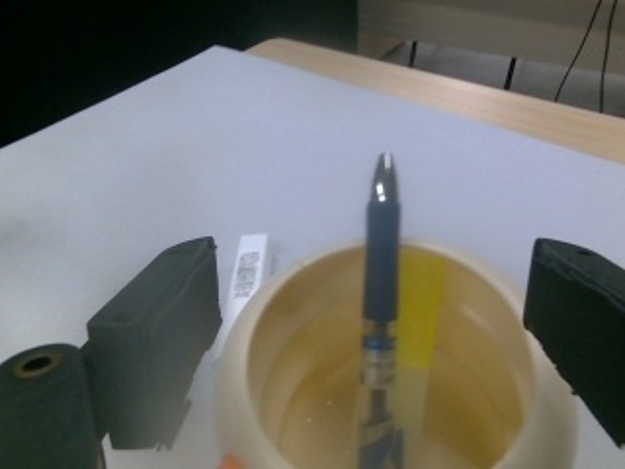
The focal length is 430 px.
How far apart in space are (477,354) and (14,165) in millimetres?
454

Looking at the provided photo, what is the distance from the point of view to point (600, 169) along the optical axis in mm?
297

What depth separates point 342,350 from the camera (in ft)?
0.62

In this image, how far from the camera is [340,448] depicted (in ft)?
0.63

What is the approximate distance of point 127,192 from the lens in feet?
1.19

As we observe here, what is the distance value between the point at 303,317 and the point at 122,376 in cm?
9.8

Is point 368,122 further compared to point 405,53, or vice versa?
point 405,53

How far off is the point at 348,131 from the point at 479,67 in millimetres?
1726

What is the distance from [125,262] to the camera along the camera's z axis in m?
0.30

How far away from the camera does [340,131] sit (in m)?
0.38

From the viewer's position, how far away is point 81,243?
0.32m

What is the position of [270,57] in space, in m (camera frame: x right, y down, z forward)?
(-0.056, -0.239, 0.576)

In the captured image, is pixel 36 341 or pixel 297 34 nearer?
pixel 36 341

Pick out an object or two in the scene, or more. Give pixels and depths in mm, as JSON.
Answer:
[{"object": "pot", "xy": [514, 294], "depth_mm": 122}, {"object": "labelled stick", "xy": [249, 264], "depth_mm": 254}, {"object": "pen", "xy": [383, 256], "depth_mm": 134}, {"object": "yellow strip", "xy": [426, 294], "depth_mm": 146}]

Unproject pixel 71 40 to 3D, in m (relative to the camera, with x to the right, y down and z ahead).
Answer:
(-0.476, -0.385, 0.859)

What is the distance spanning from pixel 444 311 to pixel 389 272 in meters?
0.03

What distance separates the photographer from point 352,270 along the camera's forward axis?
15.6 centimetres

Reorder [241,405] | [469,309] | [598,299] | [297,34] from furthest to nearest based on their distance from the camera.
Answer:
1. [297,34]
2. [469,309]
3. [241,405]
4. [598,299]
